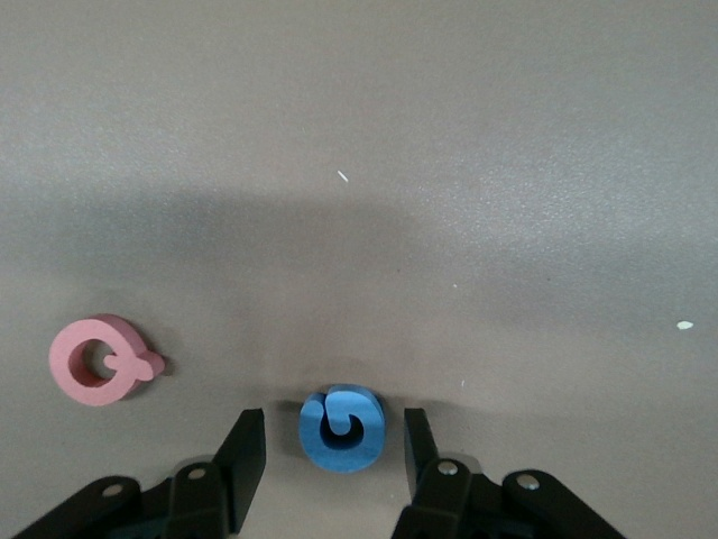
[INFO] breadth of the blue curled foam letter at (342, 428) (cm): 3.1
[INFO] the pink-red letter at (101, 359) depth estimate (cm): 16.5
[INFO] the brown tabletop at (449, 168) camera range (cm): 15.1
[INFO] the blue curled foam letter at (342, 428) range from camera (cm): 15.6
